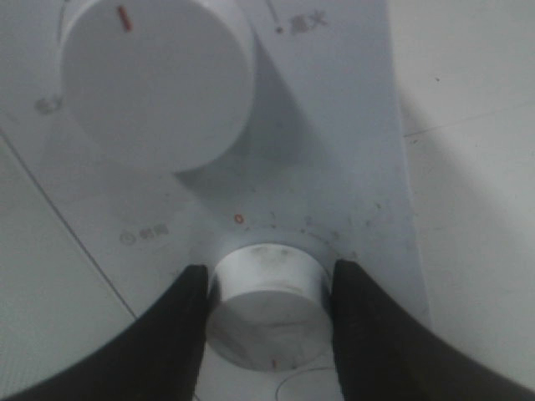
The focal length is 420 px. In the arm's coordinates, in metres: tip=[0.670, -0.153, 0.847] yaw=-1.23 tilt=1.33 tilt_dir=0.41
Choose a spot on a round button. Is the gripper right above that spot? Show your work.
Round button: at (159, 71)
Going straight down, the gripper lands at: (268, 293)
Gap right in the picture ≈ -0.002 m
Gap up in the picture ≈ -0.006 m (measured parallel to the ground, though from here the point appears above the landing spot)
Picture right, in the arm's axes = (cos(yaw), sin(yaw)) = (cos(-1.23), sin(-1.23)) = (0.334, -0.942)
Picture up, in the arm's axes = (-sin(yaw), cos(yaw)) = (0.942, 0.334)
Move = gap right × picture right + gap up × picture up = -0.002 × (0.334, -0.942) + (-0.006) × (0.942, 0.334) = (-0.006, 0.000) m
Goal = tip + move = (0.670, -0.153) + (-0.006, 0.000) = (0.664, -0.153) m
Distance to move = √((-0.006)² + 0.000²) = 0.006 m
Lined up (within 0.02 m)? 0.006 < 0.02, so yes
